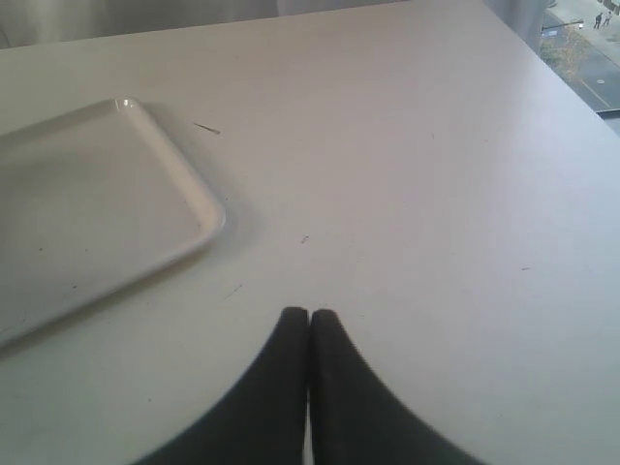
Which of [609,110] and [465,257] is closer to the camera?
[465,257]

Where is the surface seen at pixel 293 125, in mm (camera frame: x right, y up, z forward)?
(-15, 83, 444)

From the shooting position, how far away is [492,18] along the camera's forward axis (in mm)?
570

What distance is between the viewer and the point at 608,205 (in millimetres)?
325

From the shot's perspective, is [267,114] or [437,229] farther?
[267,114]

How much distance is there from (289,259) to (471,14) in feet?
1.428

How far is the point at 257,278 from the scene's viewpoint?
311 mm

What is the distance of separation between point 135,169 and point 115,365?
0.196 metres

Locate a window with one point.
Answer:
(581,49)

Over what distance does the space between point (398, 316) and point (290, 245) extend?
91 millimetres

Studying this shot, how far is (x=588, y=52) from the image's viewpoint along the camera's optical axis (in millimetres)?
2197

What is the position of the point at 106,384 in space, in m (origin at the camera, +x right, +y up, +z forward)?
(-0.112, -0.094, 0.267)

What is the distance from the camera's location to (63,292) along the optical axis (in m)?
0.320

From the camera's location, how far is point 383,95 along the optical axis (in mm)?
467

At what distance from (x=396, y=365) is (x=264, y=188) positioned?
18.0cm

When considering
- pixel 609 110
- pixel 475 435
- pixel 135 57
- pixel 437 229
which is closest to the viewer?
pixel 475 435

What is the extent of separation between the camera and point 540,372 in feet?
0.803

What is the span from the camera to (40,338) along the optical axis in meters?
0.296
